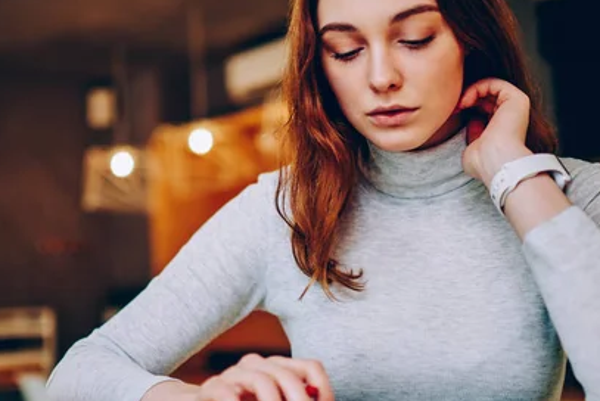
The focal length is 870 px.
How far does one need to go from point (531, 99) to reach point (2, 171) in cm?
772

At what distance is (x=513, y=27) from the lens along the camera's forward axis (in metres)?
1.37

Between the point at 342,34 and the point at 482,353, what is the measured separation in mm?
483

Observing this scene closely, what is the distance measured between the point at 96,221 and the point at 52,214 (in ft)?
1.58

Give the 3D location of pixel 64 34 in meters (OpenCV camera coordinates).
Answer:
(-1.95, -1.37, 7.14)

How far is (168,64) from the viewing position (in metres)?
8.23

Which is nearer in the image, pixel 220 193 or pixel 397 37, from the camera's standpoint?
pixel 397 37

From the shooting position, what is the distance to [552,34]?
2.99 meters

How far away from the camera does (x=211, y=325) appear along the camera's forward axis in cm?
133

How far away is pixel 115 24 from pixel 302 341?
19.7 ft

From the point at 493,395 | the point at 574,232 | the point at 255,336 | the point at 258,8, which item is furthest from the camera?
the point at 258,8

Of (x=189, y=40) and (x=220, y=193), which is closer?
(x=220, y=193)

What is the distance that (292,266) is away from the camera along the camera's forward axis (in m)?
1.33

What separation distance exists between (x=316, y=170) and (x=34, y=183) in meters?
7.74

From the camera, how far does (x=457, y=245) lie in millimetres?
1275

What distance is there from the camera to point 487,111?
1340mm

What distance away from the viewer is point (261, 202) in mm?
1382

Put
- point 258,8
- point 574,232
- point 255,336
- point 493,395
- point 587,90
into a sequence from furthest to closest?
point 258,8 → point 255,336 → point 587,90 → point 493,395 → point 574,232

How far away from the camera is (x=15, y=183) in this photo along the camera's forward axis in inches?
333

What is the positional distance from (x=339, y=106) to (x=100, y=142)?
7.92 meters

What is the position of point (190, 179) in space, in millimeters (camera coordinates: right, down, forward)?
(-818, -160, 6473)

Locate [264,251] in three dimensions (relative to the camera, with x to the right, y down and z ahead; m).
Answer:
(-0.06, 0.08, 1.35)

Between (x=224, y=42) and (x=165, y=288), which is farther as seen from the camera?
(x=224, y=42)
